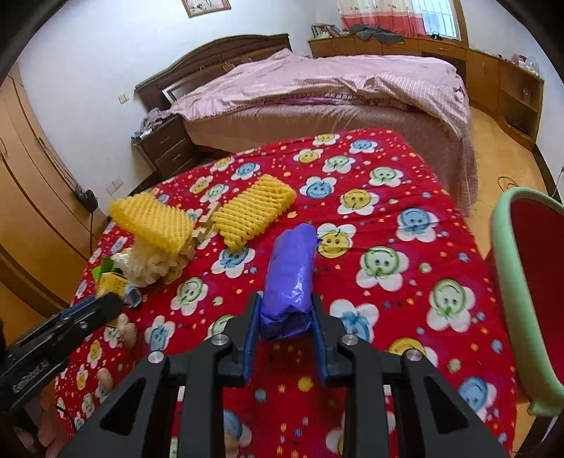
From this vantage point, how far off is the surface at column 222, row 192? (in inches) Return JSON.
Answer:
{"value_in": 10.4}
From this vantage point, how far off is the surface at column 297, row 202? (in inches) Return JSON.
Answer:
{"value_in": 8.4}
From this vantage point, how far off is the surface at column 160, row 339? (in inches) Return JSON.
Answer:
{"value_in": 6.1}
